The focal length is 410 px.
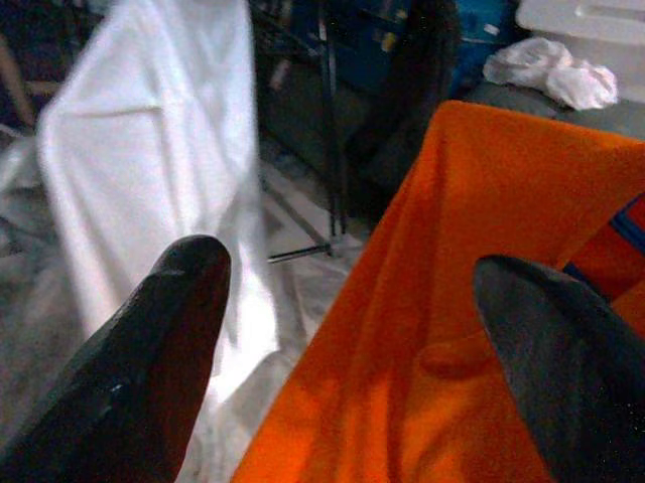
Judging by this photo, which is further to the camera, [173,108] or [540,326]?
[173,108]

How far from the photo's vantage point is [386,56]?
89.8 cm

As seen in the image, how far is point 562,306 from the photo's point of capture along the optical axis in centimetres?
7.2

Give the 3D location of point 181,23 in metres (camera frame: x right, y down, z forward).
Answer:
(-0.118, -0.181, 0.337)

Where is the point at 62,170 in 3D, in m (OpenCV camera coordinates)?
(-0.179, -0.048, 0.278)

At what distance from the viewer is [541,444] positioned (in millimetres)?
76

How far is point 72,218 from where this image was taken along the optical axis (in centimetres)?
29.4

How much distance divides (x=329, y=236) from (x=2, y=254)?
79.5 centimetres

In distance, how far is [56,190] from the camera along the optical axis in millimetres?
277

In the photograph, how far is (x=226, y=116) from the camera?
438 mm

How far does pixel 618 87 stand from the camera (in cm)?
83.4

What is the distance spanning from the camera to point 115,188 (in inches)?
12.82

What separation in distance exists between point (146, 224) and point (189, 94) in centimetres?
12.3

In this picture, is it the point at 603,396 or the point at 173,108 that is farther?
the point at 173,108

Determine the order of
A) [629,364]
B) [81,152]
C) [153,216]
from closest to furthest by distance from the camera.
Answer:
[629,364], [81,152], [153,216]

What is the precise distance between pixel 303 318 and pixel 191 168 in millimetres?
625

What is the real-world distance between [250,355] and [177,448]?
2.067 ft

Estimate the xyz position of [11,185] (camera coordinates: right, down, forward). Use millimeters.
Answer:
(-847, -148, 1100)

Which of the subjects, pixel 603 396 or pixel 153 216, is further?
pixel 153 216

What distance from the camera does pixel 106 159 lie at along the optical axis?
31.1 cm

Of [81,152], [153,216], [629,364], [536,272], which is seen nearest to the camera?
[629,364]

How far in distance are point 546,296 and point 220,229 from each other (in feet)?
1.385

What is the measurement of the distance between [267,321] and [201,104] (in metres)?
0.414
